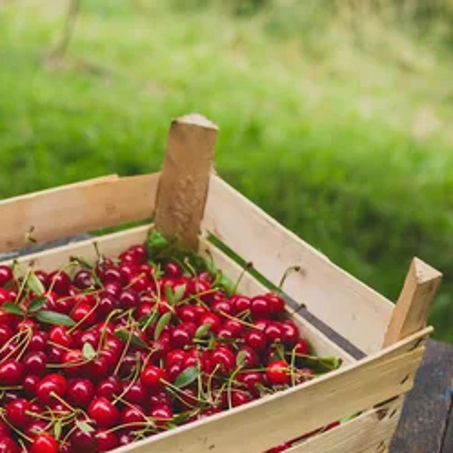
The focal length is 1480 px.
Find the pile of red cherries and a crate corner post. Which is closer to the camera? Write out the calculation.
Pile of red cherries: pixel (8, 377), depth ~ 100.4 cm
Crate corner post: pixel (186, 179), depth ~ 117.7 cm
Compare the depths: 100.4 < 117.7
Answer: pile of red cherries
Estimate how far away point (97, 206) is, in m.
1.19
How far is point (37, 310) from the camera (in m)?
1.07
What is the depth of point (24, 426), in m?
0.97
